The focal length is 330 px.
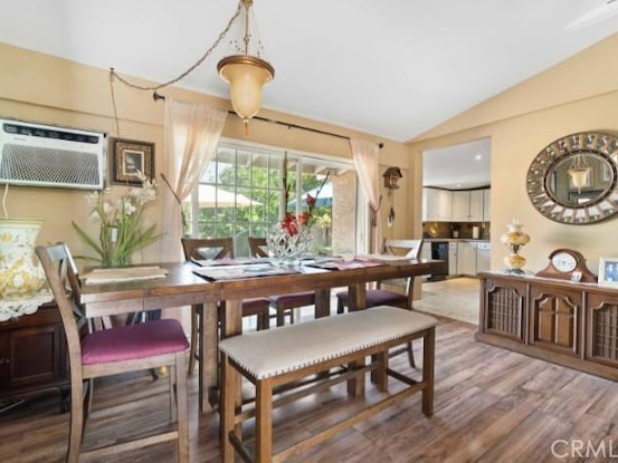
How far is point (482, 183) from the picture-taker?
7394 mm

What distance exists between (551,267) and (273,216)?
109 inches

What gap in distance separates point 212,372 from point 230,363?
567mm

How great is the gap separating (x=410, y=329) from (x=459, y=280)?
5872mm

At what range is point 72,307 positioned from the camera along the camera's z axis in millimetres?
1450

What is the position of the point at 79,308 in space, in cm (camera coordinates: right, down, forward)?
(-109, 37, 158)

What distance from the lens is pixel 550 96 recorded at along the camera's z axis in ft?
10.8

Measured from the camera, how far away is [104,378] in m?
2.51

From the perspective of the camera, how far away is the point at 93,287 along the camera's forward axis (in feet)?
4.21

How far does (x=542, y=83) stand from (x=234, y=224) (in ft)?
11.5

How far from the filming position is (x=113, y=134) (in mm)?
2755

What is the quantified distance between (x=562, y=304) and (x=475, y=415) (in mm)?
1511

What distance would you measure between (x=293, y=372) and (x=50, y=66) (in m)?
2.84

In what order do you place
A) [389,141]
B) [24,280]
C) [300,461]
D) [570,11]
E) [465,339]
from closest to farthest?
[300,461] → [24,280] → [570,11] → [465,339] → [389,141]

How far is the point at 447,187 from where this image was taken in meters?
8.01

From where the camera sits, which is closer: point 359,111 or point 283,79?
point 283,79

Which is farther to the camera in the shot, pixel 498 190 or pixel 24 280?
pixel 498 190

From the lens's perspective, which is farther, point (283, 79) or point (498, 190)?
point (498, 190)

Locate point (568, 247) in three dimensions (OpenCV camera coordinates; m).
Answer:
(2.59, 0.15, 3.22)

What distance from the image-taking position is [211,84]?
3065mm

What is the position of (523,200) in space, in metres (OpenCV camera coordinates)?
(2.35, -0.34, 3.55)

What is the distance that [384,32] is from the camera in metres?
2.68

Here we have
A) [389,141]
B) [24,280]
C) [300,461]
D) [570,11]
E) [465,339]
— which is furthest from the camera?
[389,141]
